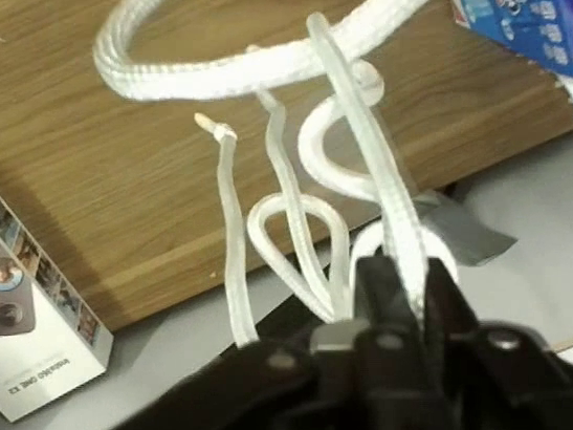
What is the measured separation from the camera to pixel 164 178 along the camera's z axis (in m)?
0.708

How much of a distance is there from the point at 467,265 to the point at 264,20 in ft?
0.889

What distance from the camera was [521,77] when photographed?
69.0 centimetres

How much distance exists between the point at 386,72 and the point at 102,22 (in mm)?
249

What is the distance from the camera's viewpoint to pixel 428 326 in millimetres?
153

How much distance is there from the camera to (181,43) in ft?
2.155

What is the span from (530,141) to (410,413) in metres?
0.659

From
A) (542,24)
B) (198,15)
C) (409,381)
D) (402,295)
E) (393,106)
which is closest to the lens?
(409,381)

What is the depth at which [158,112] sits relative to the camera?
2.235 ft

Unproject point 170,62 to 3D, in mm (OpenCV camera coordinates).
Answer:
(-101, -133, 663)

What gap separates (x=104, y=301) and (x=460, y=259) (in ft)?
1.136

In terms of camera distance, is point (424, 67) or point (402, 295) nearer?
point (402, 295)

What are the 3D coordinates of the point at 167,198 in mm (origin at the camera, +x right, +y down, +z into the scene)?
(-112, -15, 717)

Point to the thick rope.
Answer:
[261, 73]

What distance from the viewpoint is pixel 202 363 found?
0.688m

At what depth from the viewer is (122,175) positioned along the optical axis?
704 millimetres

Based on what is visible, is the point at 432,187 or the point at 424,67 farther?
the point at 432,187

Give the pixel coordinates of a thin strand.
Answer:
(365, 127)

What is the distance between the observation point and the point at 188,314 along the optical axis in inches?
30.15
